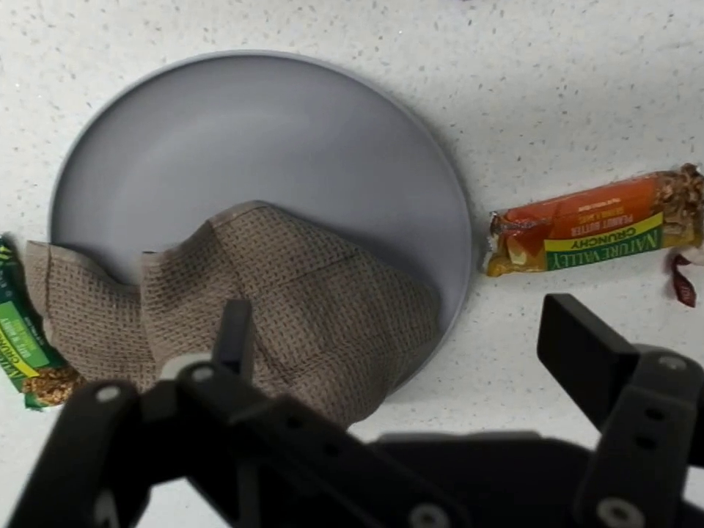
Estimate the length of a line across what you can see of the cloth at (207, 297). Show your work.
Physical span ≈ 26.3 cm
Edge pixels: (25, 266), (436, 336)
Apparent span = sqrt((436 - 25)^2 + (336 - 266)^2) = 417 px
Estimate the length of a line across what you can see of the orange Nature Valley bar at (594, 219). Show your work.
Physical span ≈ 4.3 cm
Edge pixels: (589, 189), (601, 260)
Apparent span = sqrt((601 - 589)^2 + (260 - 189)^2) = 72 px
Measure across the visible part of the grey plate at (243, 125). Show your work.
Physical span ≈ 23.3 cm
Edge pixels: (72, 148), (466, 207)
Apparent span = sqrt((466 - 72)^2 + (207 - 148)^2) = 398 px
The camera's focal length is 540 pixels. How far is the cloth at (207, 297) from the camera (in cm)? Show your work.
Distance = focal length * physical span / apparent span = 540 * 26.3 / 417 = 34.1 cm
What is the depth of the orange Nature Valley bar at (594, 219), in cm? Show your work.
Distance = focal length * physical span / apparent span = 540 * 4.3 / 72 = 32.2 cm
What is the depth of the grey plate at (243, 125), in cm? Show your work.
Distance = focal length * physical span / apparent span = 540 * 23.3 / 398 = 31.6 cm
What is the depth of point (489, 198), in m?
0.332
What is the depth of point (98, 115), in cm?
29.5
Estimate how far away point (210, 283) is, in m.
0.320
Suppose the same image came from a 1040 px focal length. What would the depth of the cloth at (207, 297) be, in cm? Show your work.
Distance = focal length * physical span / apparent span = 1040 * 26.3 / 417 = 65.6 cm
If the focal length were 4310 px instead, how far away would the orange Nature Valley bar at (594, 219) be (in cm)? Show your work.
Distance = focal length * physical span / apparent span = 4310 * 4.3 / 72 = 257.4 cm
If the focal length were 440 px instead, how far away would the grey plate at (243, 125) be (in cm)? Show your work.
Distance = focal length * physical span / apparent span = 440 * 23.3 / 398 = 25.8 cm
